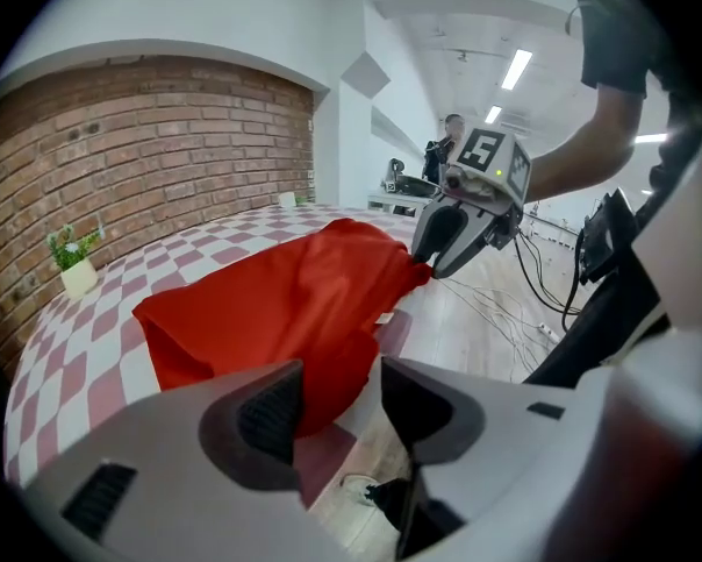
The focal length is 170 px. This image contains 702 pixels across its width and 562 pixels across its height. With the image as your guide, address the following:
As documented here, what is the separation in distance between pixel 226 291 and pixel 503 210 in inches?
12.87

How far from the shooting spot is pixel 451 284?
1.658 metres

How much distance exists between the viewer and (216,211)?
59.5 centimetres

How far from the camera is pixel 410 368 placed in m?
0.076

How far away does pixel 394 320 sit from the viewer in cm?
20.0

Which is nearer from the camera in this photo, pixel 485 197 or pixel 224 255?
pixel 485 197

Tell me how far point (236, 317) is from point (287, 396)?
0.113 metres

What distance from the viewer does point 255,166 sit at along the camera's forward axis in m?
0.671

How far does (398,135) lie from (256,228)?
2.354 meters

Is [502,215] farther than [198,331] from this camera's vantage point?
Yes

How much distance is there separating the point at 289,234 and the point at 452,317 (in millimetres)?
1349

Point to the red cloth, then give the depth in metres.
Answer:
[274, 305], 0.168 metres

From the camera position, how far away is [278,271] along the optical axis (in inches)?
8.21

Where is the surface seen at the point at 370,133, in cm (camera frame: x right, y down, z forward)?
(14.9, -108.6, 105.2)

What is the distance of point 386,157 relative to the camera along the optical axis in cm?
188.5

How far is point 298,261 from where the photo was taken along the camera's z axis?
0.731ft

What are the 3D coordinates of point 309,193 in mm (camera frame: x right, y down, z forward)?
(-267, -569, 1047)

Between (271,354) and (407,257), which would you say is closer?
(271,354)
